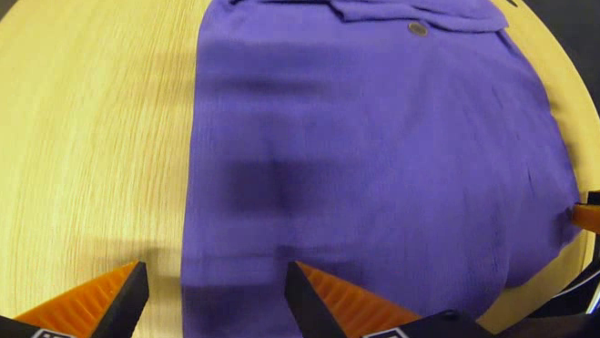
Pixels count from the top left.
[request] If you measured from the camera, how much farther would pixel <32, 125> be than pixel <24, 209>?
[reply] Roughly 1.0 inches
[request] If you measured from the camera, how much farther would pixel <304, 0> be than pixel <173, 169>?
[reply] Roughly 3.9 inches
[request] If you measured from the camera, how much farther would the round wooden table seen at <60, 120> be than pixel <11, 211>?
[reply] Roughly 1.5 inches
